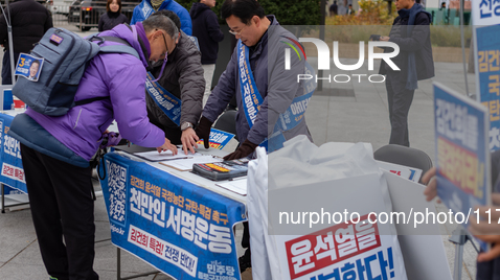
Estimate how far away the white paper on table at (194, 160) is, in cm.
322.3
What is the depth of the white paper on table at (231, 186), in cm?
274.0
